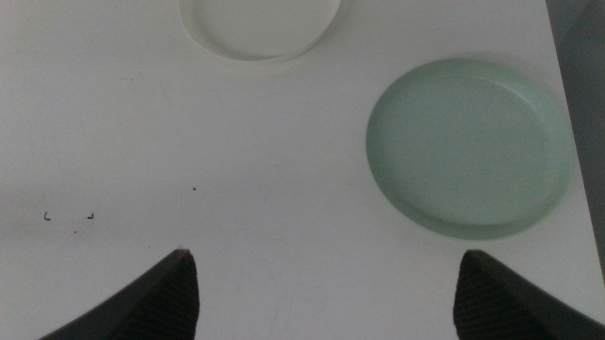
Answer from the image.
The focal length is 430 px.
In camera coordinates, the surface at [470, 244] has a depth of 385 millimeters.
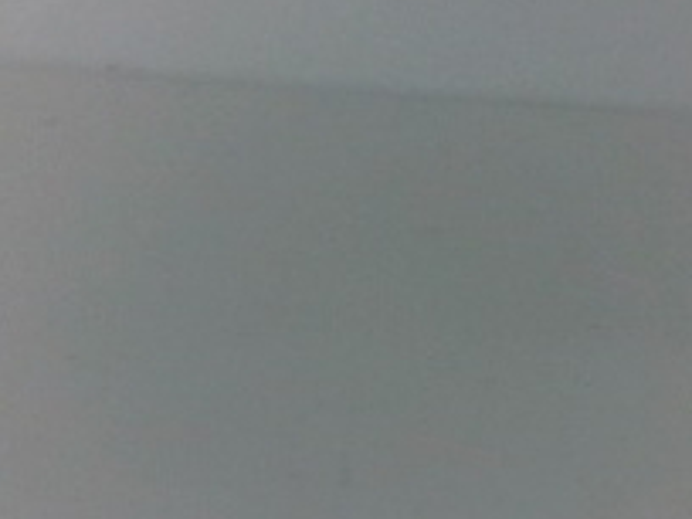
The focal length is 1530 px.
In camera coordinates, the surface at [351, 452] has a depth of 418 millimeters.
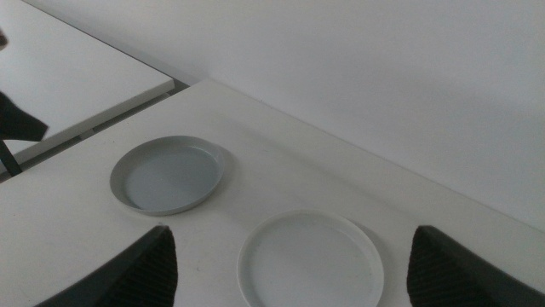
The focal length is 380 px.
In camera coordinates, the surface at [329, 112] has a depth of 717 millimeters.
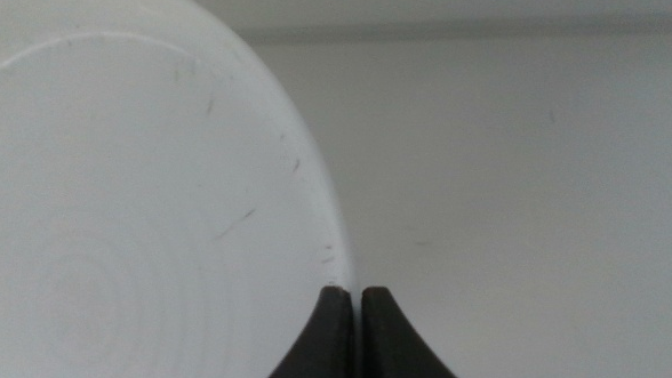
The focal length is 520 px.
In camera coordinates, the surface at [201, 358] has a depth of 143 millimeters.
